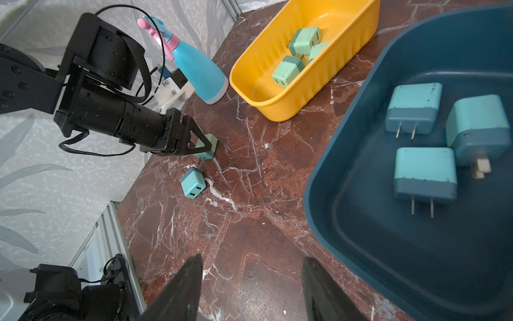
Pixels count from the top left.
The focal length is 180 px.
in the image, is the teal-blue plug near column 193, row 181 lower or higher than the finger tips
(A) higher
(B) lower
(A)
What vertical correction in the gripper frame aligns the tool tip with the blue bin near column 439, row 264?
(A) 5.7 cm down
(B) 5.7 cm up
(A)
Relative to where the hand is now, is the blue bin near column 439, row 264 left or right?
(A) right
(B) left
(A)
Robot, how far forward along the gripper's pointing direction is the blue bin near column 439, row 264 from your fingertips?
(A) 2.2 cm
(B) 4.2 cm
(B)
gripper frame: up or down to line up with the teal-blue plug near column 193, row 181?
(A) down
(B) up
(A)
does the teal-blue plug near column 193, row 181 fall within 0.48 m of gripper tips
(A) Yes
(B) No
(A)
